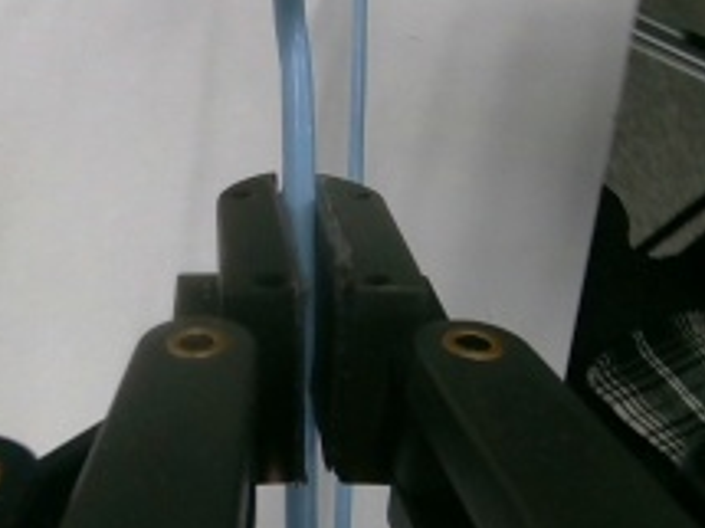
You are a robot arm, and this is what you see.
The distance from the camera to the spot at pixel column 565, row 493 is 6.2 cm.
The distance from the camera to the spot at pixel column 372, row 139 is 29.7 cm.
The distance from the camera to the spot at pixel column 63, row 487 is 6.6 cm.
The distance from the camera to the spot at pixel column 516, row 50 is 34.3 cm.
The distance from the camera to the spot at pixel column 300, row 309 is 9.0 cm.
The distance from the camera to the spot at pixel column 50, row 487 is 6.3 cm.
